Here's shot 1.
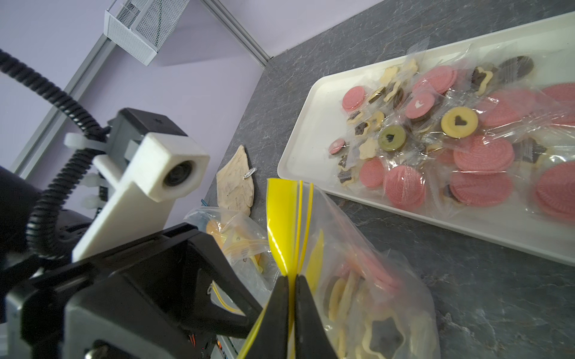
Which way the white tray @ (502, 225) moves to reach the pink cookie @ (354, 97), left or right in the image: left.
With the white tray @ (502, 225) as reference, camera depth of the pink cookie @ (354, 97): farther.
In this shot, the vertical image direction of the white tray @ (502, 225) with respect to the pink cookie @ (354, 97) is down.
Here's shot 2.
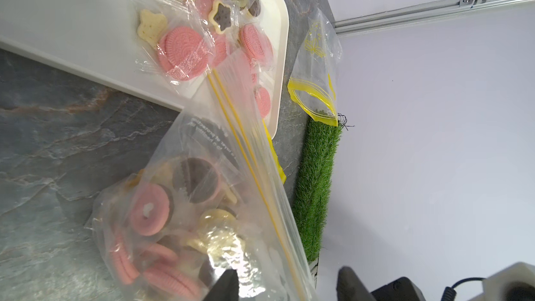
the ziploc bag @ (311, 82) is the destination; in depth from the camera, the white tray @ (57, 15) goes farther
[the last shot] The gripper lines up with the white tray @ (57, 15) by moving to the left.
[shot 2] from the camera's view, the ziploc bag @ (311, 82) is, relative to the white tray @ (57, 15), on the right.
